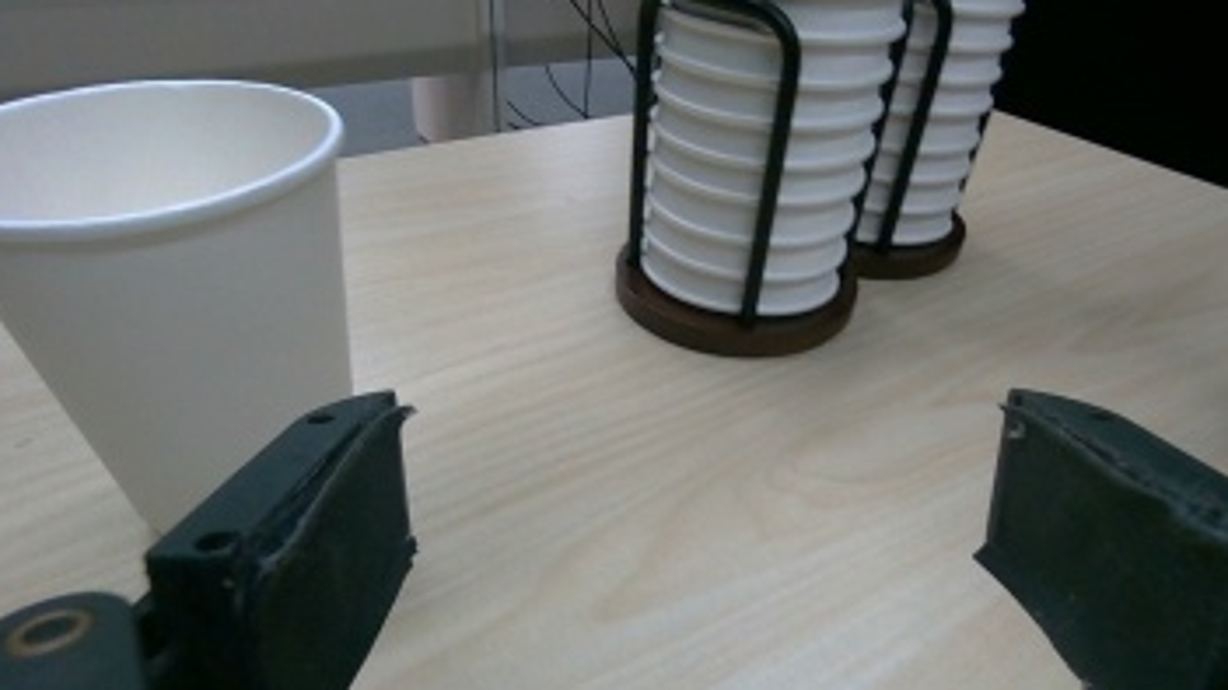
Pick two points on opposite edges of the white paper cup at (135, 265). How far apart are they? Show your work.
True span: about 8.7 cm
Edge pixels: (24, 351), (335, 112)
Span in the image = sqrt((335 - 24)^2 + (351 - 112)^2) = 392 px
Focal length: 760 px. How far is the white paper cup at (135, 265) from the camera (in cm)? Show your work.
Distance = focal length * true span / span in the image = 760 * 8.7 / 392 = 16.9 cm
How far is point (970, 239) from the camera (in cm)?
40.6
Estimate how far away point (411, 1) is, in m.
1.547
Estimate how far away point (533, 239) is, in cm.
37.6
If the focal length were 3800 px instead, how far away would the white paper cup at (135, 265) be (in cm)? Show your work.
Distance = focal length * true span / span in the image = 3800 * 8.7 / 392 = 84.3 cm
